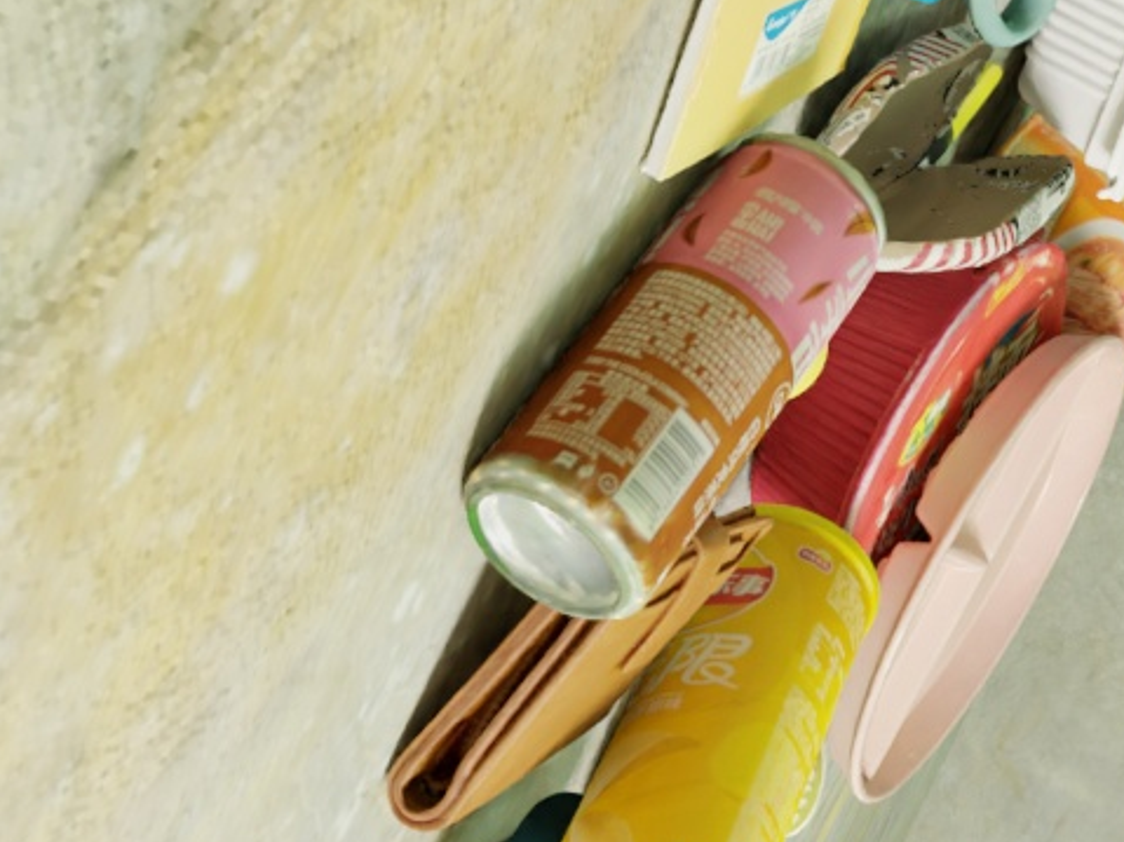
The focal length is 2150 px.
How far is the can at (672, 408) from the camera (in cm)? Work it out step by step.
Endpoints: (855, 170), (523, 594)
Actual span ≈ 15.0 cm
Span in pixels = √((855 - 523)² + (594 - 170)²) = 539 px
Distance from the camera = focal length · actual span / span in pixels = 2150 · 15.0 / 539 = 59.8 cm
